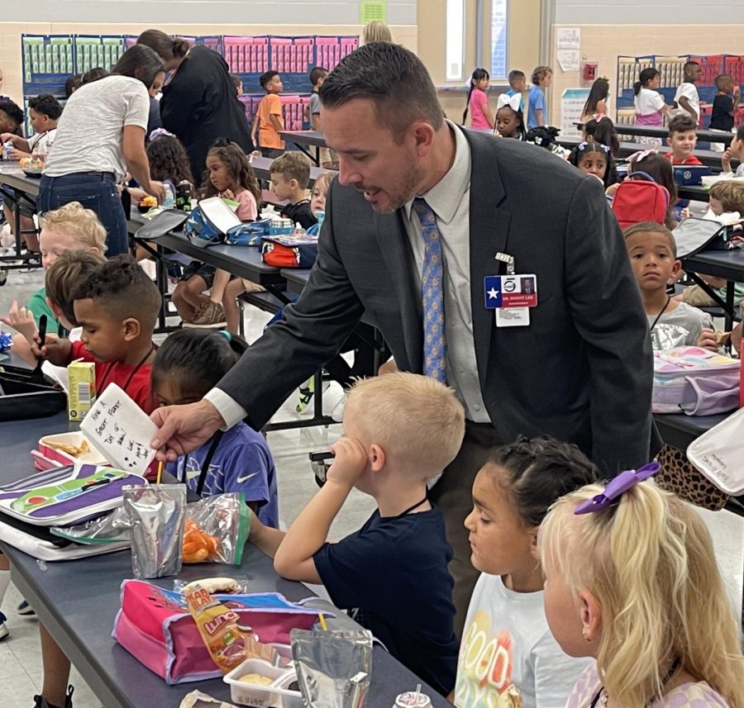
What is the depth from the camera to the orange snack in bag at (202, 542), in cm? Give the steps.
Opposite edges: (190, 520), (190, 564)
True span across the line of sight ~ 7.7 cm
Span in the image = 564 - 520 = 44 px
Focal length ~ 1200 px
Depth = focal length * true span / span in the image = 1200 * 7.7 / 44 = 210.0 cm
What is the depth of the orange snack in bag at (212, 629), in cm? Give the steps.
Opposite edges: (198, 584), (237, 667)
True span across the line of sight ~ 13.0 cm
Span in the image = sqrt((237 - 198)**2 + (667 - 584)**2) = 92 px
Depth = focal length * true span / span in the image = 1200 * 13.0 / 92 = 169.6 cm
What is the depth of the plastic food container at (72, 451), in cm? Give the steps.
Opposite edges: (38, 442), (108, 463)
True span across the line of sight ~ 16.0 cm
Span in the image = sqrt((108 - 38)**2 + (463 - 442)**2) = 73 px
Depth = focal length * true span / span in the image = 1200 * 16.0 / 73 = 263.0 cm
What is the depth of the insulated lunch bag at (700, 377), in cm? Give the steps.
Opposite edges: (653, 381), (738, 381)
True span across the line of sight ~ 22.5 cm
Span in the image = 738 - 653 = 85 px
Depth = focal length * true span / span in the image = 1200 * 22.5 / 85 = 317.6 cm
